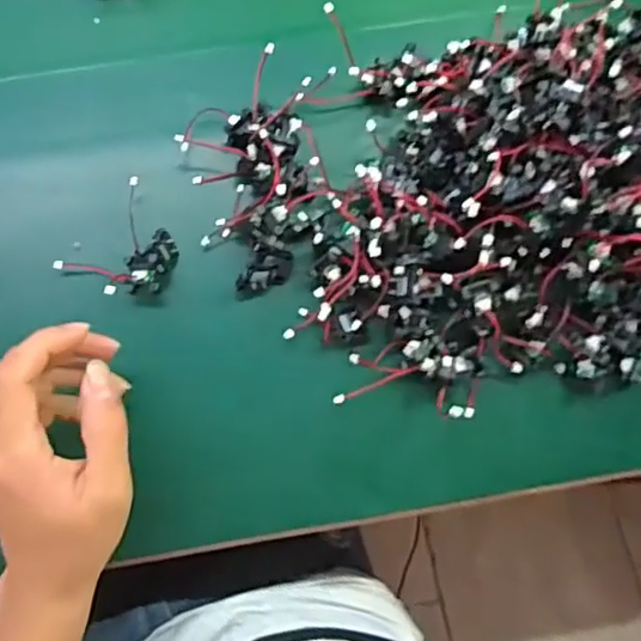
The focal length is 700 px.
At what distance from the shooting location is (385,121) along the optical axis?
44.2cm

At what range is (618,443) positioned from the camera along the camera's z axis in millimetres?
467

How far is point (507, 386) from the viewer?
446 millimetres

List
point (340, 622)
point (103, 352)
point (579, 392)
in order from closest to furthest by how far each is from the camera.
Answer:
point (103, 352) → point (579, 392) → point (340, 622)

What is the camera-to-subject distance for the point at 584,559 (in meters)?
1.216

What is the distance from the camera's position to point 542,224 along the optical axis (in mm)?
407

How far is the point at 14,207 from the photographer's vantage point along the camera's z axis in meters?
0.398

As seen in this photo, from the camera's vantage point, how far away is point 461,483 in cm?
44.8

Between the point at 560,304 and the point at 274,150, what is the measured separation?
189mm

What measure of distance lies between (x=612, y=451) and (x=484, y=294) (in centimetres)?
13.0

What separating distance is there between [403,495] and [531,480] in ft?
0.257

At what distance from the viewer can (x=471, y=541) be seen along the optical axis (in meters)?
1.172

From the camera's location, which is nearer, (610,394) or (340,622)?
(610,394)

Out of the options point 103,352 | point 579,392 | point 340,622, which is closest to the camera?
point 103,352

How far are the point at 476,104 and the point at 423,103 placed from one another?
0.119ft

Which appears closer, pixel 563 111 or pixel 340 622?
pixel 563 111

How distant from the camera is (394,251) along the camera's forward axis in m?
0.397

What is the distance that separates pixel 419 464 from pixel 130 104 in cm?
28.1

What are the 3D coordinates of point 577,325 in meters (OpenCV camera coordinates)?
(0.148, -0.002, 0.449)

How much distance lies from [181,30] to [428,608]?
0.943 metres

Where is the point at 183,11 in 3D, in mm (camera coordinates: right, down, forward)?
(-96, -218, 457)

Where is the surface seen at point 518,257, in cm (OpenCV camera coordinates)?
(11.3, -4.1, 43.3)
